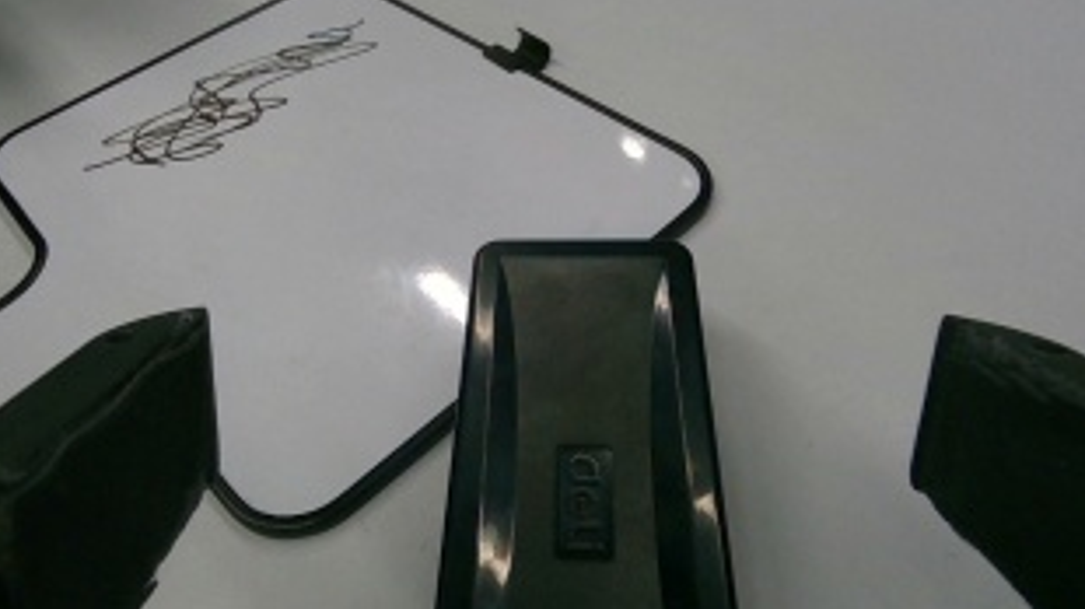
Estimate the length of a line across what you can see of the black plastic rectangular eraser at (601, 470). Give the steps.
Real size: about 4.7 cm
Edges: (453, 470), (715, 470)
Size in pixels = 715 - 453 = 262 px
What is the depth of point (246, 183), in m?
0.242
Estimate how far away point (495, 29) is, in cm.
29.0
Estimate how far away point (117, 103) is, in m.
0.285
